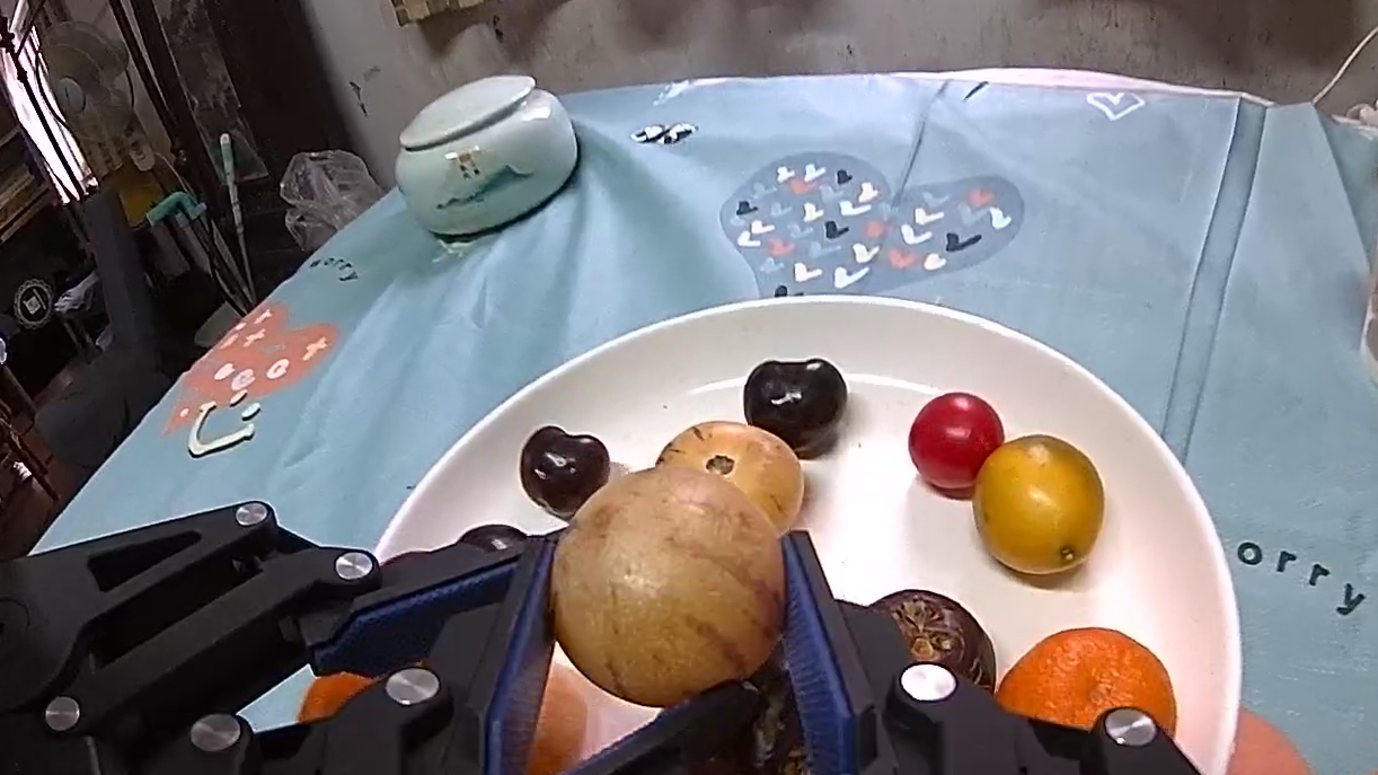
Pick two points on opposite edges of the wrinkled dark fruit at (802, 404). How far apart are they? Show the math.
Real size ≈ 3.4 cm
Opposite edges: (746, 386), (841, 418)
Size in the image = √((841 − 746)² + (418 − 386)²) = 100 px
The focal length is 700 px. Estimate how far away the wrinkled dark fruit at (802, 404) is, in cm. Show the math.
Depth = focal length × real size ÷ size in the image = 700 × 3.4 ÷ 100 = 23.8 cm
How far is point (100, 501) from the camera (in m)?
0.35
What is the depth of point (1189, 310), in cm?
23.2
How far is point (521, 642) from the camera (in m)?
0.09
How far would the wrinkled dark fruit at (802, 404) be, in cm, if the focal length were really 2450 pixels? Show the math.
Depth = focal length × real size ÷ size in the image = 2450 × 3.4 ÷ 100 = 83.3 cm
